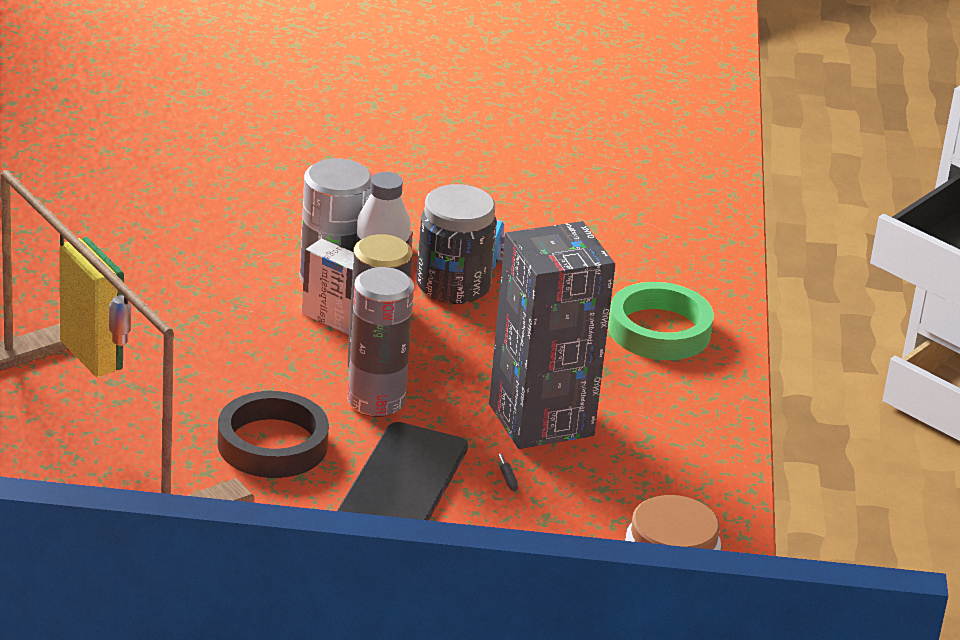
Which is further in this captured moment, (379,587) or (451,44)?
(451,44)

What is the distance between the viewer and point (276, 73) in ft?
10.066

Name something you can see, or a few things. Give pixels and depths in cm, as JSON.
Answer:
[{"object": "phone", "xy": [406, 473], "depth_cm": 247.3}]

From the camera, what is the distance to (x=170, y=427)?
234.0cm

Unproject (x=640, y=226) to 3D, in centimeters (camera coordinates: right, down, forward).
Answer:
(16.4, -9.6, 286.2)

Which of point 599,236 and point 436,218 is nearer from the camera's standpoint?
point 436,218

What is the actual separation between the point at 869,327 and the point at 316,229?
189.4 cm

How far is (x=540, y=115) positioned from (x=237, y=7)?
0.397 metres

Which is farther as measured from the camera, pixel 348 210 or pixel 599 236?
pixel 599 236

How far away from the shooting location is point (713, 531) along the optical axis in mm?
2255

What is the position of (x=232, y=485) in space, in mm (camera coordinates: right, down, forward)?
(-215, 144, 2434)

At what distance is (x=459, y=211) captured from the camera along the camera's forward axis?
267.3 cm

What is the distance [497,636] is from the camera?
159.4cm

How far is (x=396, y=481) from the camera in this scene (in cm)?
246.3

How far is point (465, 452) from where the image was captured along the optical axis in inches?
98.93

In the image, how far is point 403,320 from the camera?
98.39 inches

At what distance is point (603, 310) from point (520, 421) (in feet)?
0.423
